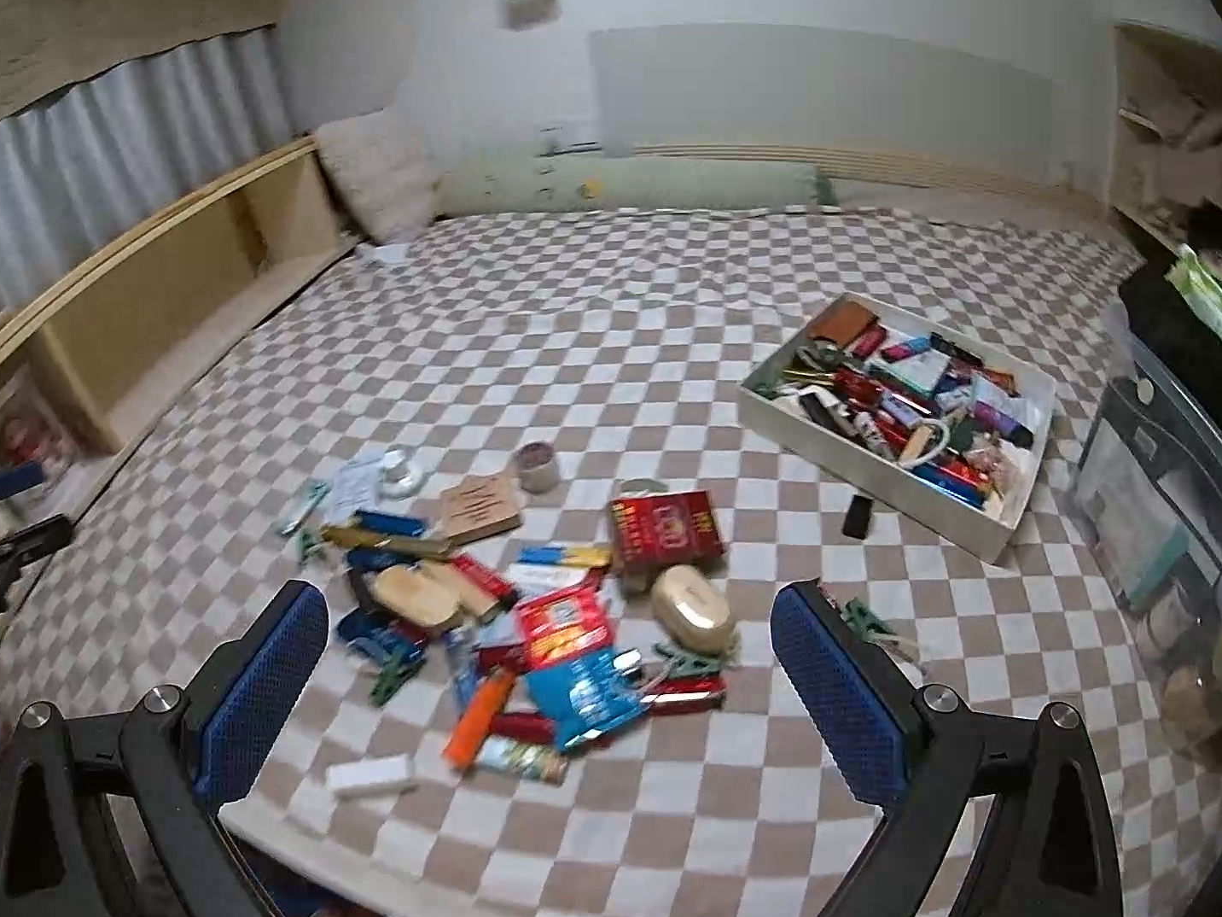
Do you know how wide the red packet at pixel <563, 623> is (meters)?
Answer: 0.064 metres
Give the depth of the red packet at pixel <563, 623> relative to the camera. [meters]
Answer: 0.377 metres
